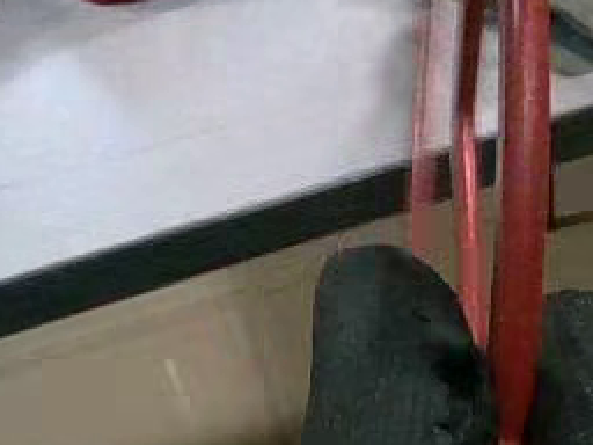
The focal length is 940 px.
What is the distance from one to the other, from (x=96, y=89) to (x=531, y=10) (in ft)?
0.756

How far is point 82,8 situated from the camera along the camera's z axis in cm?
34.0

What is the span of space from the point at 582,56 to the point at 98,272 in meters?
0.138

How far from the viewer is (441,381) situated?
6.7 centimetres

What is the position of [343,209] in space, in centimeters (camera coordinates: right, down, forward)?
(1.2, -0.3, 23.5)

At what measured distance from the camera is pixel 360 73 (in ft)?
0.891

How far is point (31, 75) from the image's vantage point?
30.4 centimetres

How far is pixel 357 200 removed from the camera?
0.235 metres

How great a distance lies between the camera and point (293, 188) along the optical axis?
23.2 cm

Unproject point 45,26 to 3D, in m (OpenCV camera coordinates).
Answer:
(-0.085, -0.066, 0.332)

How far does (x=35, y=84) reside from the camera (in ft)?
0.978

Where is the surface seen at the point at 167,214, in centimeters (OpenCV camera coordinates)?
(-3.1, -0.2, 23.3)

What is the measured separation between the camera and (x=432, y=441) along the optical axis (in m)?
0.062

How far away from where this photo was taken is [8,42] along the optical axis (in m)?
0.325
